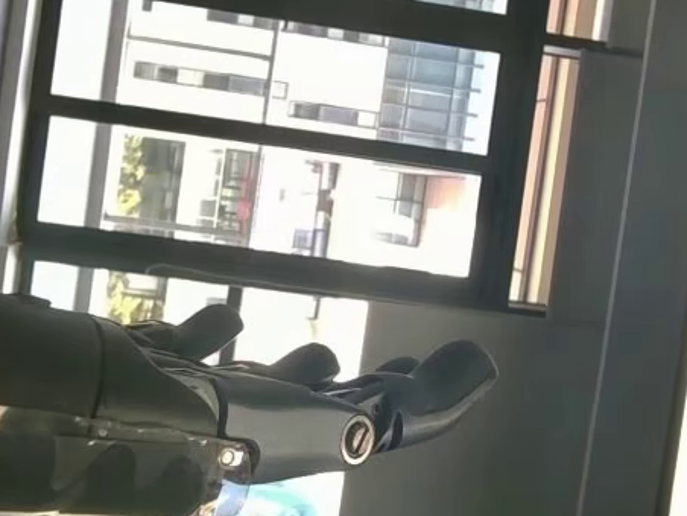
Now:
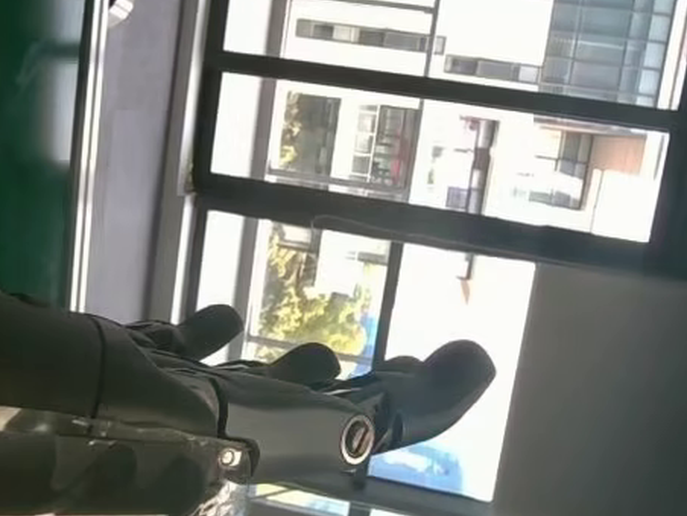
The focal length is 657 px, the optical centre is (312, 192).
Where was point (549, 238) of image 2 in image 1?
[383, 276]
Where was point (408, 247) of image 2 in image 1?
[248, 291]
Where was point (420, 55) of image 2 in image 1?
[261, 101]
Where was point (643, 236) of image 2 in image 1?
[463, 271]
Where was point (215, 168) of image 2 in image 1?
[42, 216]
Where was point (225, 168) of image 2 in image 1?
[55, 216]
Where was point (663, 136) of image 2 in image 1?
[477, 179]
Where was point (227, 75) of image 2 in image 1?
[55, 119]
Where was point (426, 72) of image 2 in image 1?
[264, 119]
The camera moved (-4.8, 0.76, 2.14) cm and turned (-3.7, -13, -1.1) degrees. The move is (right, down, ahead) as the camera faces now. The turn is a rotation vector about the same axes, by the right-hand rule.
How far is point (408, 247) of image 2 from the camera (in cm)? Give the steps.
Match in image 1: (248, 291)
Lens distortion: small
With the camera's turn undone = (248, 291) rotated by (3.7, 13, 1.1) degrees = (396, 248)
Shift in x = 396 − 408 = -12 px
Pixels from centre = 396 − 312 = 84 px
Depth = (focal length × move right − pixels from centre × move ahead) / shift = (657 × (-4.8) − 84 × 2.14) / (-12) = (-3153.6 − 179.76) / (-12) = -3333.36 / (-12) = 277.8 cm
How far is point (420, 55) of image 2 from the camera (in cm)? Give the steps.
Match in image 1: (261, 101)
Lens distortion: small
With the camera's turn undone = (261, 101) rotated by (3.7, 13, 1.1) degrees = (413, 57)
Shift in x = 413 − 420 = -7 px, too small to triangulate
Depth by eye ≈ 273.4 cm
